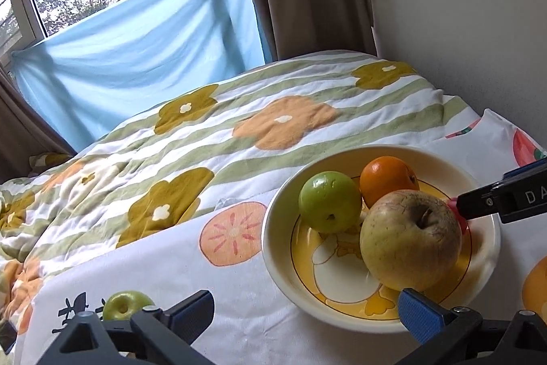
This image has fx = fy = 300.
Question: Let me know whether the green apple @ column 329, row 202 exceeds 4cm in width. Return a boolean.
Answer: True

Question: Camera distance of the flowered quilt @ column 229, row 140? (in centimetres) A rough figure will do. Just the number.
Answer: 79

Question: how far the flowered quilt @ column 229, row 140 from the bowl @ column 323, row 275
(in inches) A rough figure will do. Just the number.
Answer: 25

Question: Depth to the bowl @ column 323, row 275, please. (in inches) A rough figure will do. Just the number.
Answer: 10

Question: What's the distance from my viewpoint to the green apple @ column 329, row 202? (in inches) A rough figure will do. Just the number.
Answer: 10

